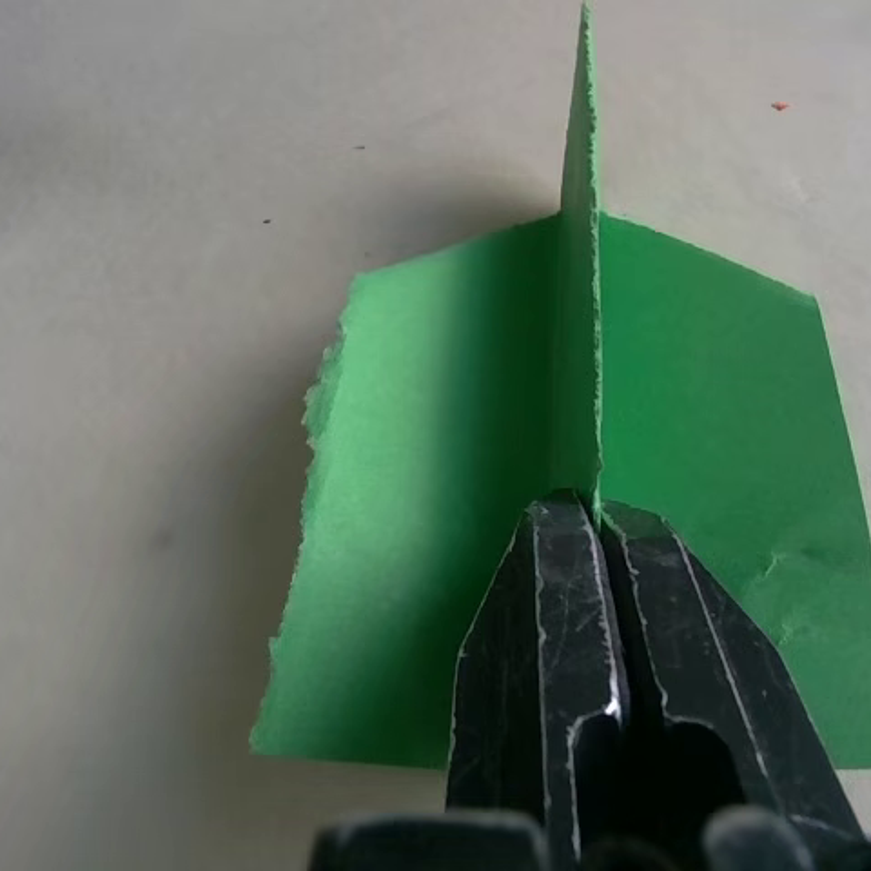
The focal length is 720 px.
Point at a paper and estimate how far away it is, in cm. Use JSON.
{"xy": [528, 358], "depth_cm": 13.1}
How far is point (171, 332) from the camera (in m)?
0.159
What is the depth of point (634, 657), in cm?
6.4
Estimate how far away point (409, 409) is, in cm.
12.3
